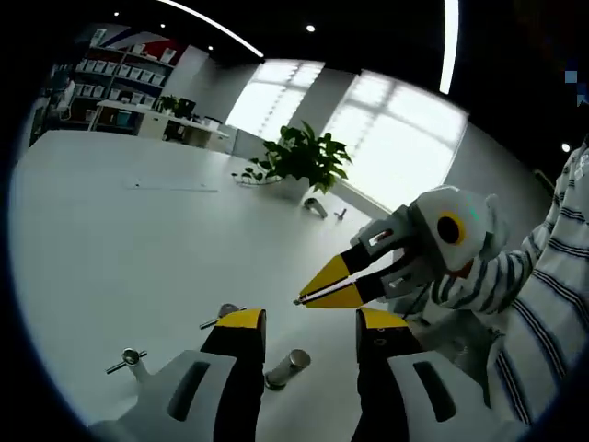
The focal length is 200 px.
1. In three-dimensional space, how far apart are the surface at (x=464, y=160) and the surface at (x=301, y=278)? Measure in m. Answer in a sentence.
My estimate is 2.59 m.
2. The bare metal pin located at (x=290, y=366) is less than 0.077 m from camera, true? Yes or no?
no
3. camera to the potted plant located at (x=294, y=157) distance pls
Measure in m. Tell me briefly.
Estimated at 0.83 m.
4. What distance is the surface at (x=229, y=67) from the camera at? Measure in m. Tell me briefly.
3.60 m, roughly.
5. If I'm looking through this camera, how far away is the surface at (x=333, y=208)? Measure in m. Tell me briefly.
1.26 m.
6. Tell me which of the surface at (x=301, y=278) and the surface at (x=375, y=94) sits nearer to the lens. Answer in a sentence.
That would be the surface at (x=301, y=278).
